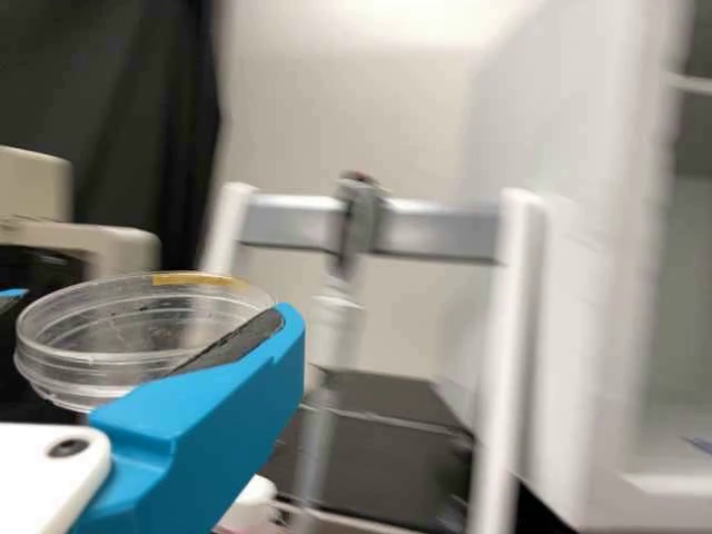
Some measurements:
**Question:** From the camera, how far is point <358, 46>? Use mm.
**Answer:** I'd estimate 1013 mm.

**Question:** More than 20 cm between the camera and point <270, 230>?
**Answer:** yes

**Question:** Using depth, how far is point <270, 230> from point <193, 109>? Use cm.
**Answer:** My estimate is 70 cm.

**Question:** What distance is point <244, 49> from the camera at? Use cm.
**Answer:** About 108 cm.

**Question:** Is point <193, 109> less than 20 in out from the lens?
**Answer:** no

